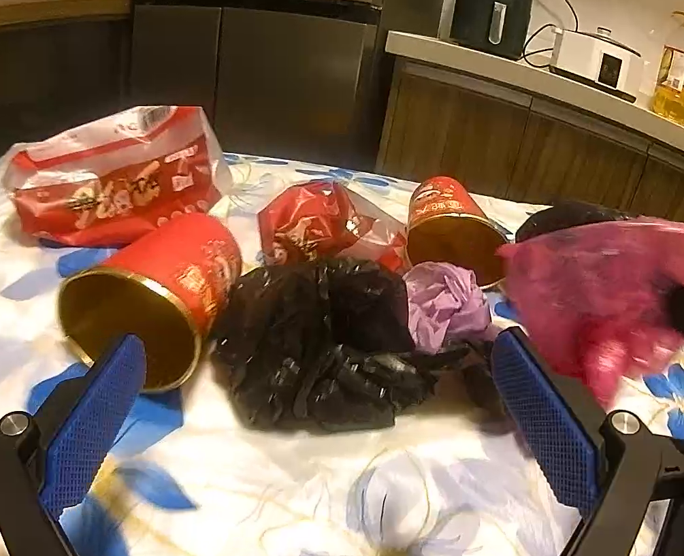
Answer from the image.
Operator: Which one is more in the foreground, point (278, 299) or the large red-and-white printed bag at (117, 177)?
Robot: Point (278, 299), I think.
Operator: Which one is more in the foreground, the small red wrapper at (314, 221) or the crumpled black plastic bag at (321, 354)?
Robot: The crumpled black plastic bag, I think.
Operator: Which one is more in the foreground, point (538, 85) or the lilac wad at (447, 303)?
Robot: The lilac wad at (447, 303), I think.
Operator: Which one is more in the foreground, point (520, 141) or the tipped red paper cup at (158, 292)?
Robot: The tipped red paper cup at (158, 292), I think.
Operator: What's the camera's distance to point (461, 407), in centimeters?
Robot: It's about 20.6 cm away.
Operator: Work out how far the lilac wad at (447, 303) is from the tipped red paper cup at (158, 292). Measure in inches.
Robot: Best guess: 6.0 in.
